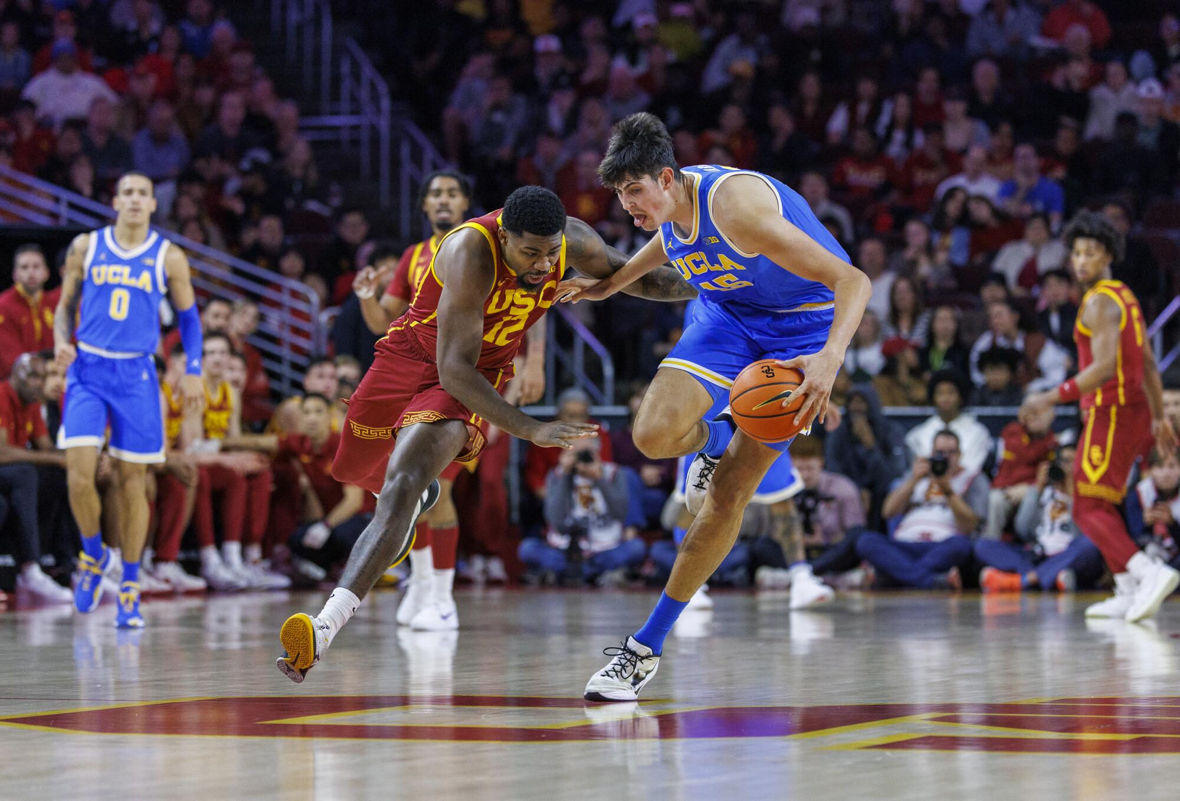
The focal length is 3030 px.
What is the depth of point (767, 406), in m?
8.45
